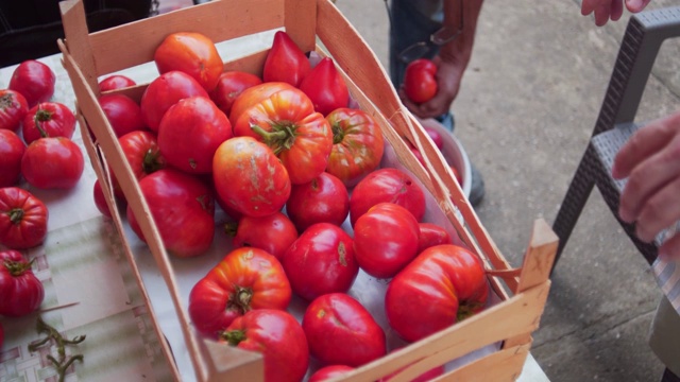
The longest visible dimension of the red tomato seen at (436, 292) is 0.11 m.
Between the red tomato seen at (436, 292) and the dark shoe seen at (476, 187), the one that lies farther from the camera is the dark shoe.
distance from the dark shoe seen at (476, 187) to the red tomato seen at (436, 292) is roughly 0.84 m
